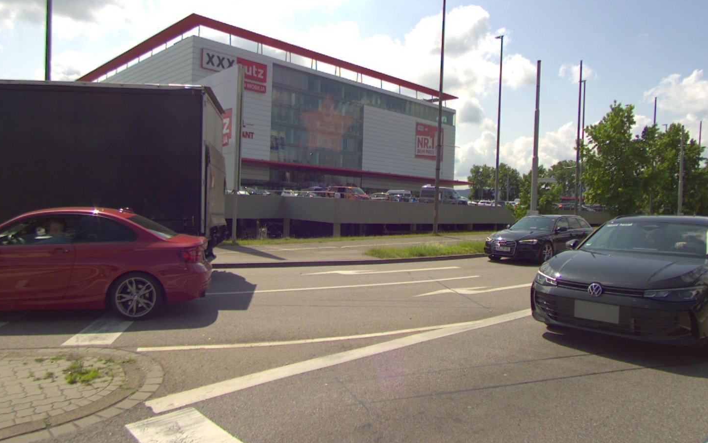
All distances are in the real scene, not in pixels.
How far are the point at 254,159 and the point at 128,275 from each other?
73.2 meters

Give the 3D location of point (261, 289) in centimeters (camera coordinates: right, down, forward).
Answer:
(-170, 121, 892)

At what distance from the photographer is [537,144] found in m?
29.2

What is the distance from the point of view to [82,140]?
896 cm

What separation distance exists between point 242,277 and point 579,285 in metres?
6.82

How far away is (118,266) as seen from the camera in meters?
6.07

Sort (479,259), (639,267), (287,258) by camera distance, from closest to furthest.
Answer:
(639,267), (287,258), (479,259)

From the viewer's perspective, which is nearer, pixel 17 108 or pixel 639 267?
pixel 639 267

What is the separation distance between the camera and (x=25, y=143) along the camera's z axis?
8777 mm

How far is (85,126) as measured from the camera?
898 centimetres

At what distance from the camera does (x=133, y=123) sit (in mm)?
9094

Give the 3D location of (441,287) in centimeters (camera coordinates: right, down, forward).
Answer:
(172, 125, 986)

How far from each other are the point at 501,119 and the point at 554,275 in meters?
34.6

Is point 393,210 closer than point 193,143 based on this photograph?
No

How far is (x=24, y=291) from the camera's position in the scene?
578 centimetres

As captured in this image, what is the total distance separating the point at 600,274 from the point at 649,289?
459mm

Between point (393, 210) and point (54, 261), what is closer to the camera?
point (54, 261)

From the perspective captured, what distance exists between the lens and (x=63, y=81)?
29.2ft

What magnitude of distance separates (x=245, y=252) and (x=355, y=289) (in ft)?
19.4

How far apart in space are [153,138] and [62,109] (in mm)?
1791

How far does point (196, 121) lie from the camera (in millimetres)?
9301

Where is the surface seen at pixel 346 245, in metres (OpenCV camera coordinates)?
(-0.29, 0.83, 17.21)

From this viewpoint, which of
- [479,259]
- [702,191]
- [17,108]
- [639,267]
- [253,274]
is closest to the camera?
[639,267]
